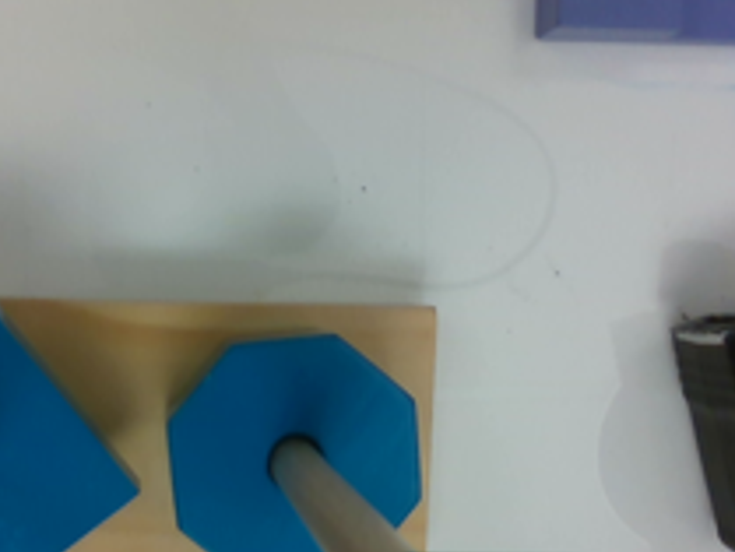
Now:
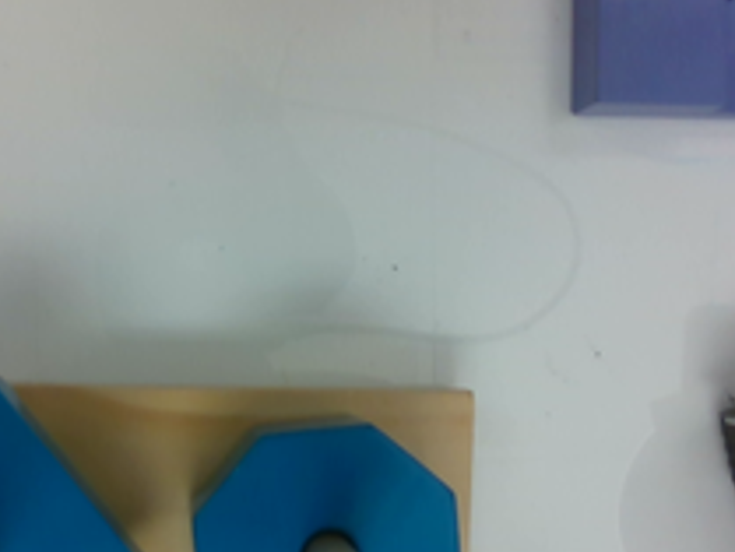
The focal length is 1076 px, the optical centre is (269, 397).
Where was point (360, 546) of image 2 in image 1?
[325, 451]
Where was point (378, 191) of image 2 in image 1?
[348, 114]
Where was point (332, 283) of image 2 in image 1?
[303, 203]
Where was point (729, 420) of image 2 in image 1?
[680, 335]
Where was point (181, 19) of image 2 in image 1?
out of view
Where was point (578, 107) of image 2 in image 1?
[542, 31]
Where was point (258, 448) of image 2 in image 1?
[229, 356]
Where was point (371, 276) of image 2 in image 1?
[341, 196]
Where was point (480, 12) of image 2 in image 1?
out of view
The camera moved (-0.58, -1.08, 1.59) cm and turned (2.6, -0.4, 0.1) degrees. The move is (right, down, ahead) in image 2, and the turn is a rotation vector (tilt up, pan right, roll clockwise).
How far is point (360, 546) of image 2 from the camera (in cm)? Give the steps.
Match in image 1: (325, 451)
Lens distortion: small
With the camera's turn undone = (325, 451) rotated by (-2.6, 0.4, -0.1) degrees = (333, 500)
Shift in y = 500 - 546 = -46 px
Pixels from centre = 500 - 397 = 103 px
Depth = (focal length * move down - pixels from centre * move ahead) / shift = (1076 * (-1.08) - 103 * 1.59) / (-46) = (-1162.08 - 163.77) / (-46) = -1325.85 / (-46) = 28.8 cm
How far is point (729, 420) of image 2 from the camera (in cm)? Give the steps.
Match in image 1: (680, 335)
Lens distortion: small
With the camera's turn undone = (680, 335) rotated by (-2.6, 0.4, -0.1) degrees = (688, 383)
Shift in x = 688 - 729 = -41 px
Pixels from centre = 688 - 269 = 419 px
Depth = (focal length * move right - pixels from centre * move ahead) / shift = (1076 * (-0.58) - 419 * 1.59) / (-41) = (-624.08 - 666.21) / (-41) = -1290.29 / (-41) = 31.5 cm
